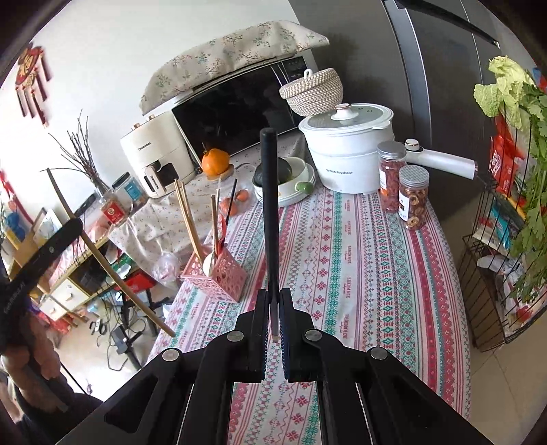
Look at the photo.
Prompt: Estimate depth: the spot at pixel <353, 100>. [centimeters] Just the number.
Response: 63.7

Prompt: Tell me if the spot at pixel <232, 169> is farther away than the patterned tablecloth near <359, 260>.
Response: Yes.

Prompt: Which is closest to the camera between the pink perforated utensil holder near <222, 277> and the spot at pixel <353, 88>?
Response: pink perforated utensil holder near <222, 277>

Prompt: How far back is the spot at pixel <139, 228> relative to the spot at pixel <407, 101>, as seen by the camera in centimeters? Just the number.
Response: 31.5

Prompt: The white pot near <345, 151> — depth in centimeters? Just the number.
Response: 39.3

